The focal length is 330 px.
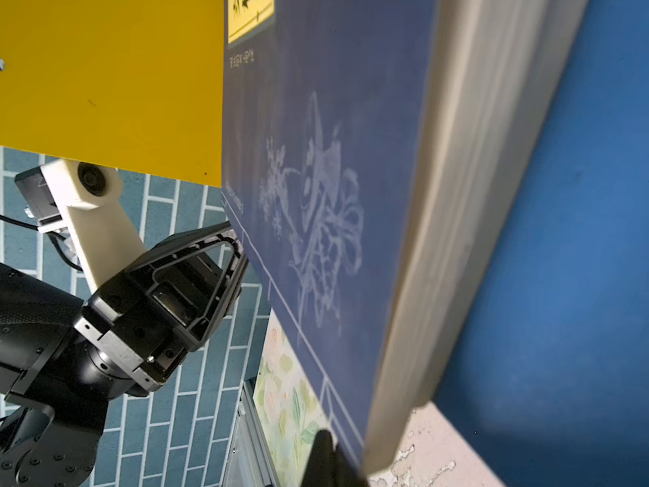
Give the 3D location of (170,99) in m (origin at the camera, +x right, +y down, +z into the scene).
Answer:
(-0.087, -0.077, 0.195)

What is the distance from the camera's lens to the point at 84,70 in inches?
6.93

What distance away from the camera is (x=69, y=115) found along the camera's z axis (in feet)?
0.589

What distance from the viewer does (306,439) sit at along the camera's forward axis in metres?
0.425

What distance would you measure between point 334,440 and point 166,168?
179 mm

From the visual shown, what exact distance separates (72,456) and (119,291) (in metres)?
0.133

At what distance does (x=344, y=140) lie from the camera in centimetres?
6.7

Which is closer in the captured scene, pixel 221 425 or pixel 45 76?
pixel 45 76

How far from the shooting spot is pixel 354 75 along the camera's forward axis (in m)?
0.063

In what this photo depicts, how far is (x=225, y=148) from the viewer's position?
0.200 m

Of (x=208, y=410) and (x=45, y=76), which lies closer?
(x=45, y=76)

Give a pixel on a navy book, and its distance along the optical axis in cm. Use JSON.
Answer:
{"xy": [335, 122], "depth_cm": 7.0}

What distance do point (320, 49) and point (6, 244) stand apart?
0.567 meters

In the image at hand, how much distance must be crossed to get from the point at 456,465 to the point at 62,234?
292 mm

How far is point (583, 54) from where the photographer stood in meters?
0.048

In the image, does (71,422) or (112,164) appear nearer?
(112,164)

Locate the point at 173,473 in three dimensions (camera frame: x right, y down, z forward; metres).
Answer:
(-0.310, 0.443, 0.682)

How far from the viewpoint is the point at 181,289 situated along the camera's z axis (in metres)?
0.202
